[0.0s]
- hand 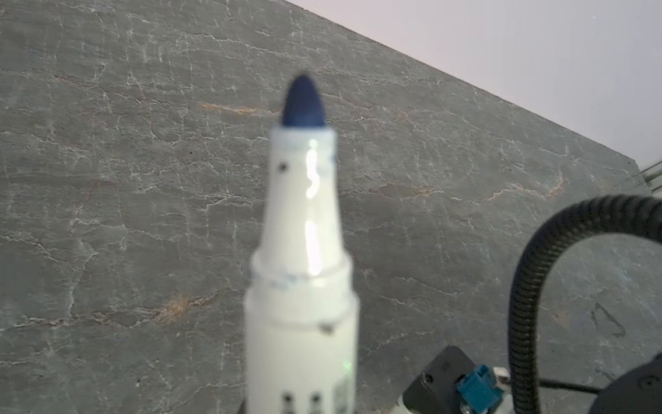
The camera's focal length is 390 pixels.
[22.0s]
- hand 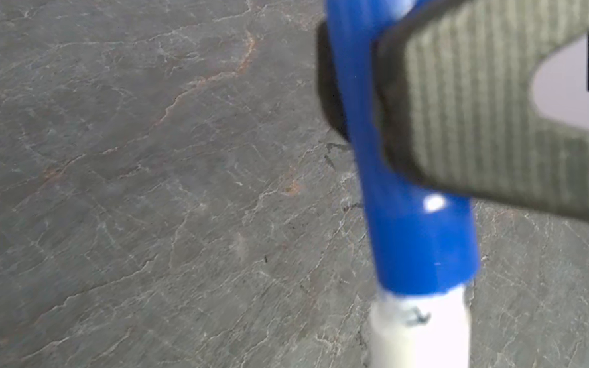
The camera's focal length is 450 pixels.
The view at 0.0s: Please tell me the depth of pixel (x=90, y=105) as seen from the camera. About 280 mm
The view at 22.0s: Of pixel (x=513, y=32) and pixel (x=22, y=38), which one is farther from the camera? Pixel (x=22, y=38)
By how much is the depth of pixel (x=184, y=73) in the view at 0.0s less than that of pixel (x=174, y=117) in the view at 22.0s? 113 mm
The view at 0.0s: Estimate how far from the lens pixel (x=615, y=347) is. About 450 mm
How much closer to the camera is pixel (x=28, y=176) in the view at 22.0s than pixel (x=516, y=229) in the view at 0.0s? 78 mm
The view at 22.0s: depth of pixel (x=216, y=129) About 454 mm
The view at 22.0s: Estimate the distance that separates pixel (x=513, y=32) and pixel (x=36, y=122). About 434 mm
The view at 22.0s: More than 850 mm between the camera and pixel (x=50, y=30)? Nope
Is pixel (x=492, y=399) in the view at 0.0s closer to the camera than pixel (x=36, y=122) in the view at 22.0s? Yep
